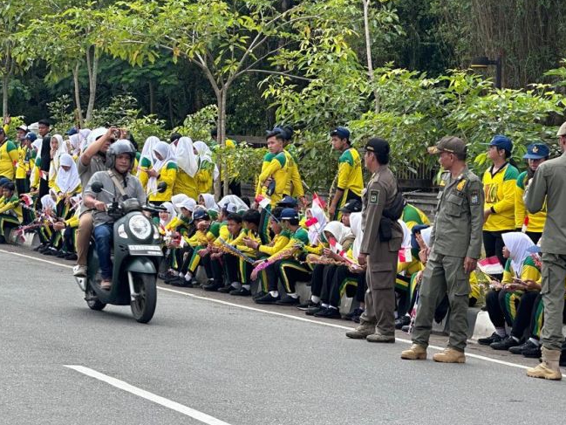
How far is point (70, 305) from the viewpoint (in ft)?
44.8

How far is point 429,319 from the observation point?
11.2 metres

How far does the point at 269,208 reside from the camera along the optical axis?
53.2ft

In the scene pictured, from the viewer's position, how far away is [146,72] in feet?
116

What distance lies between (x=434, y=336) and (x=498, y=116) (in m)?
3.38

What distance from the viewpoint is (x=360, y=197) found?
16023 millimetres

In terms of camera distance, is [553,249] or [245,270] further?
[245,270]

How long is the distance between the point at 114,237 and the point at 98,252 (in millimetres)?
333

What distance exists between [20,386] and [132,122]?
1615 centimetres

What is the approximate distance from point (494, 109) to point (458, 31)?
14.7m

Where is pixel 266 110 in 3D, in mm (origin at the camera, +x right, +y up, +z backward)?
(-436, 2690, -33613)

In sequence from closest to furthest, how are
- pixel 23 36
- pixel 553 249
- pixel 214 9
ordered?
pixel 553 249 < pixel 214 9 < pixel 23 36

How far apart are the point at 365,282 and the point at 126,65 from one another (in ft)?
78.4

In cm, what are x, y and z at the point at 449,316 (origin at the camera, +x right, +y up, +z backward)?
(145, -91, -1127)

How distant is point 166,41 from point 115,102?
8.58m

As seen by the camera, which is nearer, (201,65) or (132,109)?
(201,65)

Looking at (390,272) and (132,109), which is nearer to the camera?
(390,272)

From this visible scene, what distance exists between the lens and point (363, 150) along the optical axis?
56.3 feet

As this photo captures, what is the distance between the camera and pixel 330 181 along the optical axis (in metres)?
18.3

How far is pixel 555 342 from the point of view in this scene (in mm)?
10424

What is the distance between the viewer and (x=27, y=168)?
2305cm

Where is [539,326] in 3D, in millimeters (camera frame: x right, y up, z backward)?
(2365, -1053, -11943)

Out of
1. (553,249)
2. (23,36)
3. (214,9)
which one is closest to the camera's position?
(553,249)
